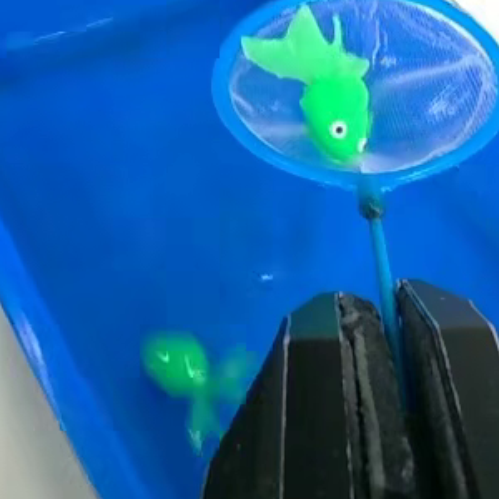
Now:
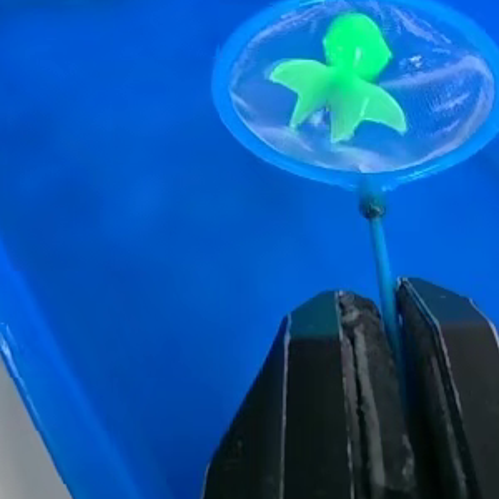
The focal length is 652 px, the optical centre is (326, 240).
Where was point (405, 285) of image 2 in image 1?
on the gripper
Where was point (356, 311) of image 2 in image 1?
on the gripper
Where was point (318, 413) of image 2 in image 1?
on the gripper
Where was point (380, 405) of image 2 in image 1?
on the gripper
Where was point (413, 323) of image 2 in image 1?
on the gripper
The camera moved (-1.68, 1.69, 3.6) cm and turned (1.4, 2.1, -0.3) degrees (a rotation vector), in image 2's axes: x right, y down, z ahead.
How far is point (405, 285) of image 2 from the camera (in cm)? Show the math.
Match in image 1: it moves with the camera, so can't triangulate
Depth by eye ≈ 9.1 cm
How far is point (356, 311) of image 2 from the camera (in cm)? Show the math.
Match in image 1: it moves with the camera, so can't triangulate
Depth by eye ≈ 8.2 cm
